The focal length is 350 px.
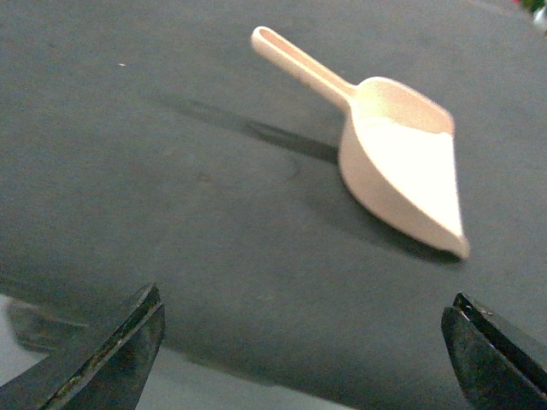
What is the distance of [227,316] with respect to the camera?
257 millimetres

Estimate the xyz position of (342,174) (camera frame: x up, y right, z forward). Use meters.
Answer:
(0.042, 0.065, 0.378)

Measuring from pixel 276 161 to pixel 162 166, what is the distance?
4.66 inches

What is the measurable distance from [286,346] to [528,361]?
0.200 metres

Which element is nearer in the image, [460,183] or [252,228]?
[252,228]

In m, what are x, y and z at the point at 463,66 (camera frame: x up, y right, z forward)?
(0.305, 0.374, 0.708)

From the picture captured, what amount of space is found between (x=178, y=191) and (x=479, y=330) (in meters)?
0.280

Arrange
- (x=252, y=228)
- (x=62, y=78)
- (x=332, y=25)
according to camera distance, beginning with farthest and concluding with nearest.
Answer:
(x=332, y=25)
(x=62, y=78)
(x=252, y=228)

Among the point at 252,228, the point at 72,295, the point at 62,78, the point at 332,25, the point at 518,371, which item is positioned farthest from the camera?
the point at 332,25

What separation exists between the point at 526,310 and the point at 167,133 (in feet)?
1.269

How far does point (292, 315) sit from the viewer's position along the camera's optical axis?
26.5cm

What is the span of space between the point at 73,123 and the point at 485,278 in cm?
43.0

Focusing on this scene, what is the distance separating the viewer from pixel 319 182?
366 mm

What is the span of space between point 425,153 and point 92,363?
44.4cm

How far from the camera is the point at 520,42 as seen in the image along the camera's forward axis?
89.4 centimetres

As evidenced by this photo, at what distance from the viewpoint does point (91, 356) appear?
2.76 inches

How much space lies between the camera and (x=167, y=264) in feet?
0.882

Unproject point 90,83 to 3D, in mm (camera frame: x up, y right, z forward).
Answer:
(150, -222, 392)

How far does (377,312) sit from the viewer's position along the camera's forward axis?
28.0 cm

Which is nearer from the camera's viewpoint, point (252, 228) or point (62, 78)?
point (252, 228)

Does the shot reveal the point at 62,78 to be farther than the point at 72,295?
Yes

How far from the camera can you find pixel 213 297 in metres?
0.261

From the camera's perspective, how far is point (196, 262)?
0.903ft
